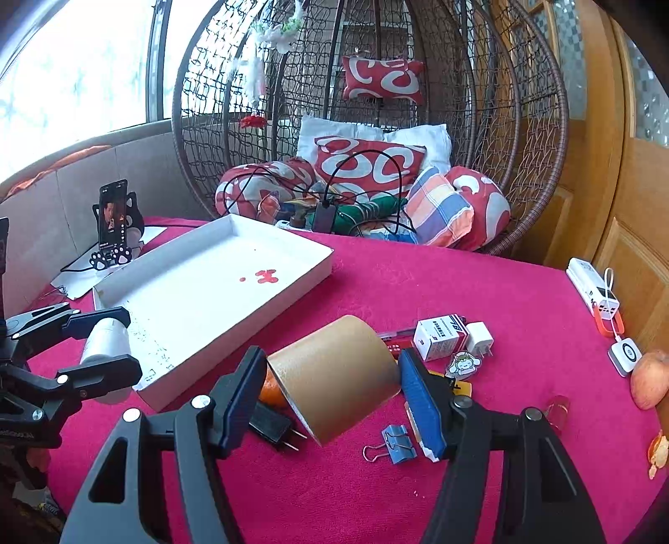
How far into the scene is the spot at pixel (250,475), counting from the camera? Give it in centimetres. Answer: The camera is 15.2cm from the spot at pixel (250,475).
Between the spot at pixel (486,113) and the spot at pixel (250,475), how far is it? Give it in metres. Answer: I'd say 1.001m.
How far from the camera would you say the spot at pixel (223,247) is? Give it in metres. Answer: Somewhere near 0.430m.
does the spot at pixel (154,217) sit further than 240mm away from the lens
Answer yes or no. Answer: yes
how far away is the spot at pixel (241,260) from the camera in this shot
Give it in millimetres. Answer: Roughly 399mm.
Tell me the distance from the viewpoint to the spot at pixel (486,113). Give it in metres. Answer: Somewhere near 0.589m.
